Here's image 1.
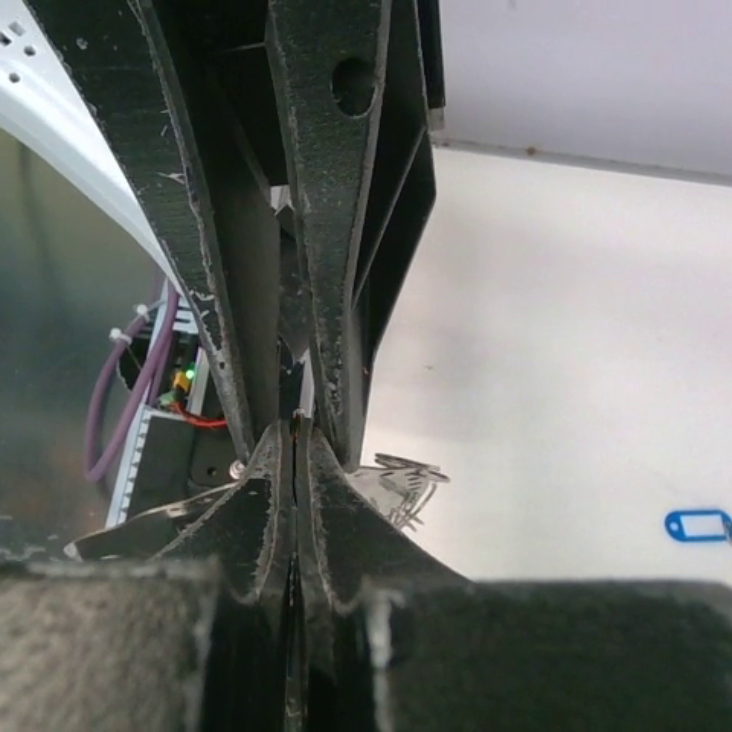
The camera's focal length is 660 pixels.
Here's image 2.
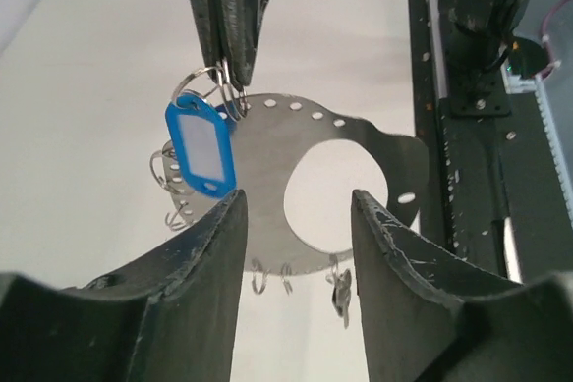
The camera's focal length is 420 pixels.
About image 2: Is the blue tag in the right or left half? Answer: left
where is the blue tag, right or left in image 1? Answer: right
